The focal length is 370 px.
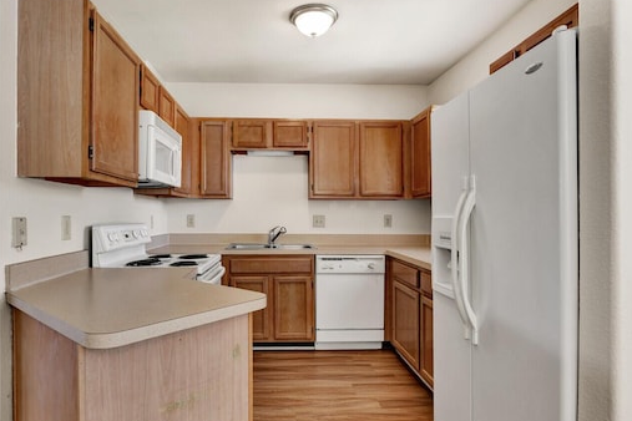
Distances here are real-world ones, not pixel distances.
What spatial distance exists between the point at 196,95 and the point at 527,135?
320cm

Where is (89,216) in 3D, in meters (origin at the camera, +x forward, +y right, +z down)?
(2.03, -1.30, 0.03)

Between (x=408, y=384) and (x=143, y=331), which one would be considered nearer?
(x=143, y=331)

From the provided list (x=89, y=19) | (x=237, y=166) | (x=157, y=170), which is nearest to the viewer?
(x=89, y=19)

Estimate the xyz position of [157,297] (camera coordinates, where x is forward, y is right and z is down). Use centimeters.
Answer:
(128, -56, 31)

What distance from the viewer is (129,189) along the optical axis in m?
2.68

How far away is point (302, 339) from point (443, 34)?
2.64 metres

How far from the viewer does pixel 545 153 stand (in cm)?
120

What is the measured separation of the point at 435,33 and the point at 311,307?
234 centimetres

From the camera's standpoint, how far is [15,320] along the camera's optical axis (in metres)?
1.31

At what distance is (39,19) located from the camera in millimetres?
1385

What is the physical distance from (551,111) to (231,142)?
2.76 m

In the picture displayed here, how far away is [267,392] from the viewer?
2.42 meters

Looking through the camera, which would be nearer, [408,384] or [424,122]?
[408,384]

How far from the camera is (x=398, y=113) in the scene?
12.8ft

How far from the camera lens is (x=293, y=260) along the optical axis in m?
3.19

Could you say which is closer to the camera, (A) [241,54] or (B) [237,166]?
(A) [241,54]

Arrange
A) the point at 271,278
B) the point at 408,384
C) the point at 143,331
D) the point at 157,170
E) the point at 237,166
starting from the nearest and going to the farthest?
the point at 143,331 < the point at 157,170 < the point at 408,384 < the point at 271,278 < the point at 237,166

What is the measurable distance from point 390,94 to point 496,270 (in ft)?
9.35

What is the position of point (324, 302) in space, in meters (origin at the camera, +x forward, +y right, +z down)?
(3.21, 0.07, 0.78)

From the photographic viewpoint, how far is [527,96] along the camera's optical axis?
127cm

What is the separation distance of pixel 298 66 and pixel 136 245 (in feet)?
6.70

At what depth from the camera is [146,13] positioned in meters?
2.32
